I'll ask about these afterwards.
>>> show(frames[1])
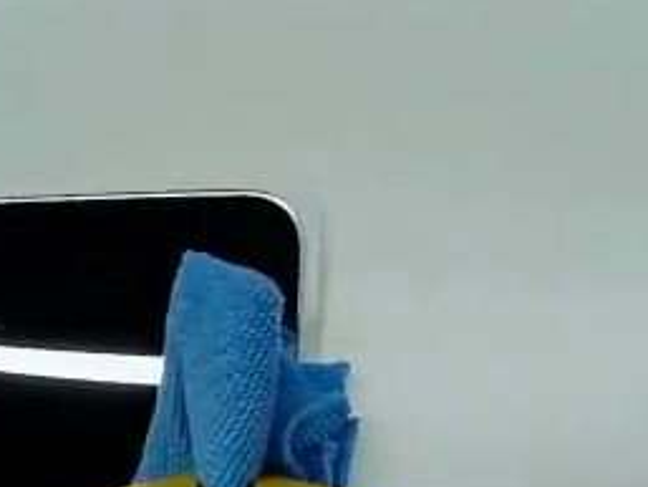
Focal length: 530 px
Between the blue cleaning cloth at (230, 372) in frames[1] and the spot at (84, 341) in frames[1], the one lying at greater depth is the spot at (84, 341) in frames[1].
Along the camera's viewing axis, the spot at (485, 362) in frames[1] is 14.0 cm out.
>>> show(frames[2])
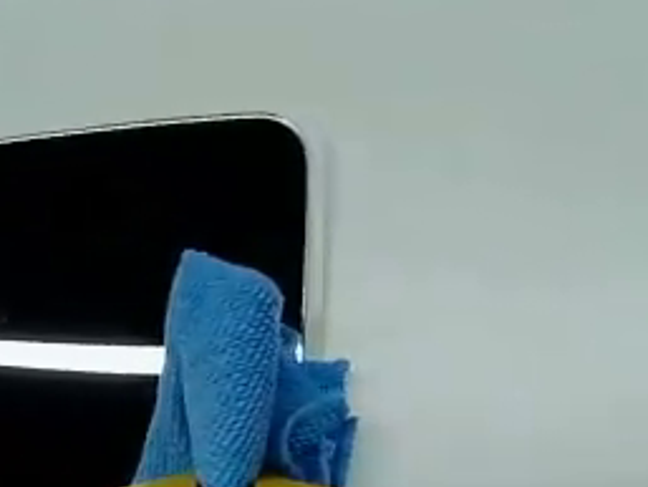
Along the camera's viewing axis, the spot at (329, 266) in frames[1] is 15.1 cm out.
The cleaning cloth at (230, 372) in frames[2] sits 10.1 cm from the camera.
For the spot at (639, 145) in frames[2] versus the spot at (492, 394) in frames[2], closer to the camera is the spot at (492, 394) in frames[2].
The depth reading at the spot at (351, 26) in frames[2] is 18.5 cm.
